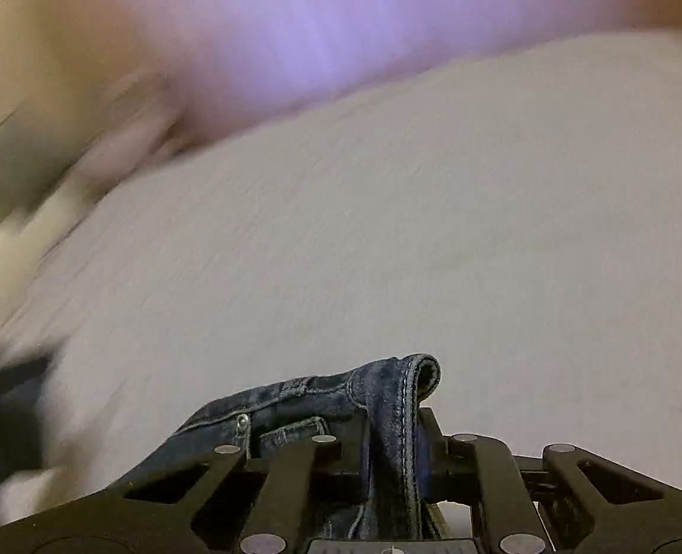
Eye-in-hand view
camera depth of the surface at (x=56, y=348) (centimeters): 72.8
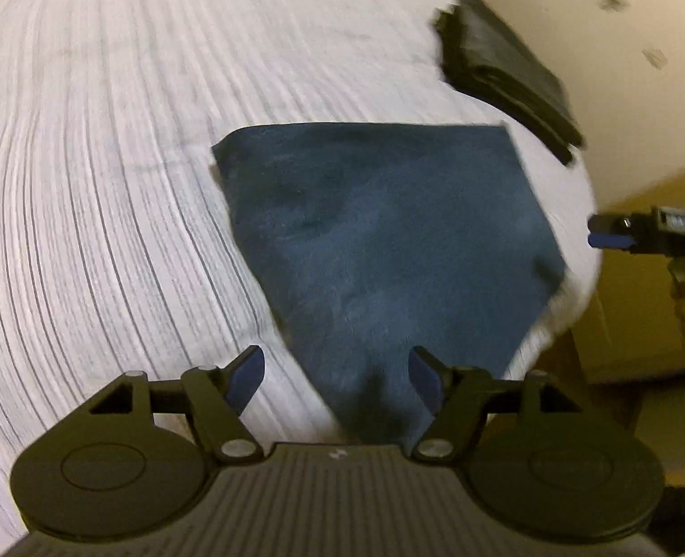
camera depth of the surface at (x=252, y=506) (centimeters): 4.7
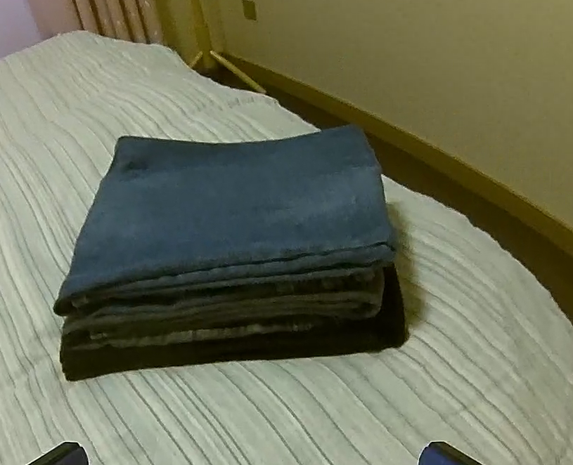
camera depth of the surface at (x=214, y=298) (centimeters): 45.6
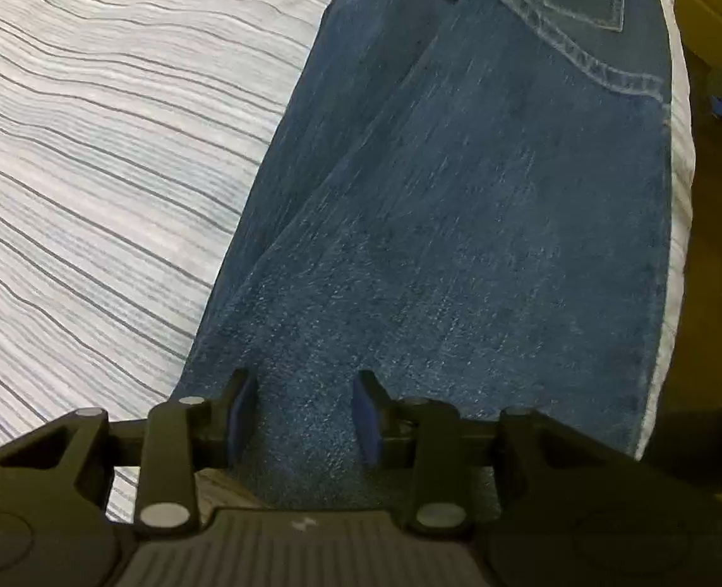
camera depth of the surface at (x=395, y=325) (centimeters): 17.1
